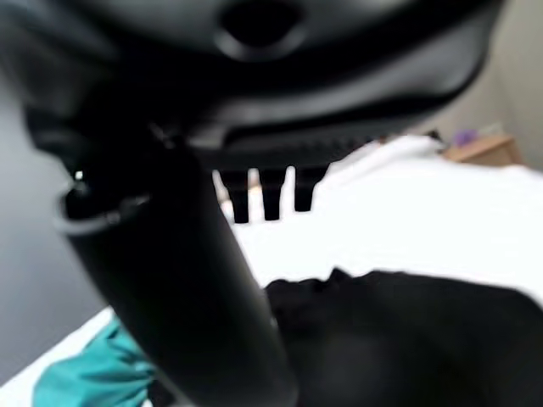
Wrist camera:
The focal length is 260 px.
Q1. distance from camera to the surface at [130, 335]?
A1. 8.0 centimeters

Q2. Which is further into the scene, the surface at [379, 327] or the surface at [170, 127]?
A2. the surface at [379, 327]

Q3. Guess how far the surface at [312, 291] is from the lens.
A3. 28.6 centimeters

